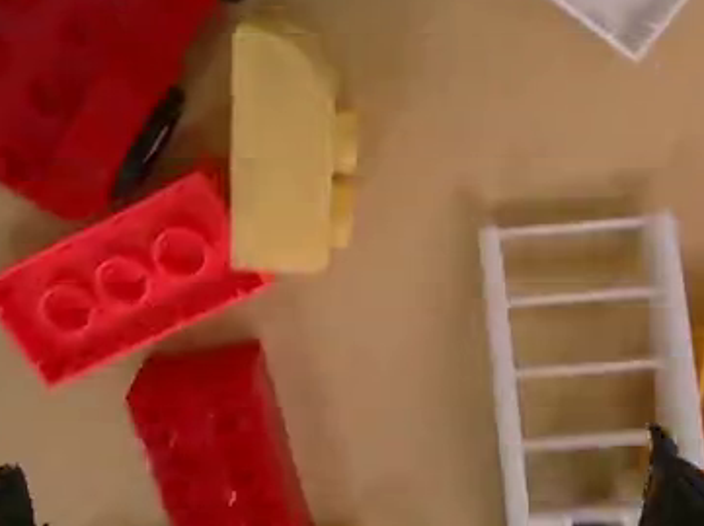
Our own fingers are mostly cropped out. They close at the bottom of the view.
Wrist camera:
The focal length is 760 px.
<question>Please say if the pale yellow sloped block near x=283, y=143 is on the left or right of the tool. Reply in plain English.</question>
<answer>Left for the pale yellow sloped block near x=283, y=143.</answer>
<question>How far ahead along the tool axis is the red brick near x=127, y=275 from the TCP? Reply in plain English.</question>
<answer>I'd say 8.6 centimetres.</answer>
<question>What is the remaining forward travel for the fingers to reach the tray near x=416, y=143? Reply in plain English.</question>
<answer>10.1 centimetres more.</answer>
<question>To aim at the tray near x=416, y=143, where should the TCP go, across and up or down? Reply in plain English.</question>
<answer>1.9 centimetres to the right and 1.1 centimetres up to line up with the tray near x=416, y=143.</answer>
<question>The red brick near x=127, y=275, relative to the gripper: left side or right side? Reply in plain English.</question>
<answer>For the red brick near x=127, y=275, it's left.</answer>
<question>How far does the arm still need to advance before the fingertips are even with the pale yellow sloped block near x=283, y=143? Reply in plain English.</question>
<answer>Roughly 7.1 centimetres ahead of the tips.</answer>
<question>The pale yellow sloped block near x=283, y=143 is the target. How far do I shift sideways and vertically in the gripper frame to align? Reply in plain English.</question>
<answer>To line the gripper up with the pale yellow sloped block near x=283, y=143 in its own frame, it should move 1.0 centimetres to the left and 2.2 centimetres up.</answer>
